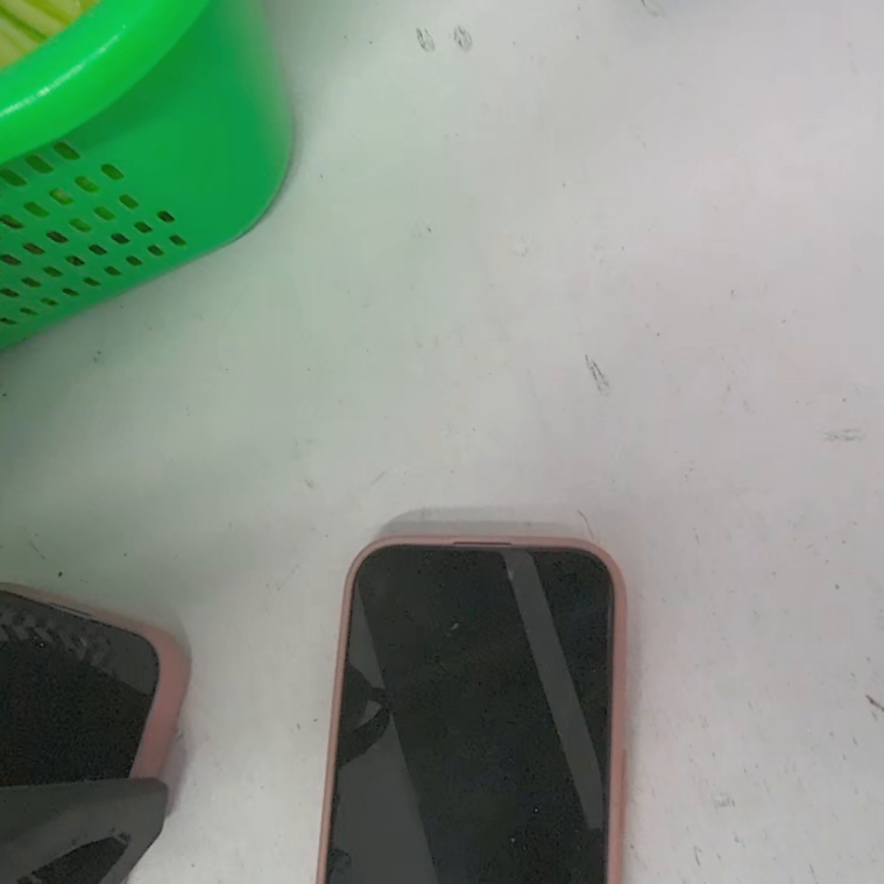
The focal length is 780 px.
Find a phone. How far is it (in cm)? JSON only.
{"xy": [469, 867], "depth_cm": 18.4}
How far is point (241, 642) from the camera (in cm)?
21.5
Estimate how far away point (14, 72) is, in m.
0.15
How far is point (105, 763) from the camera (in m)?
0.21
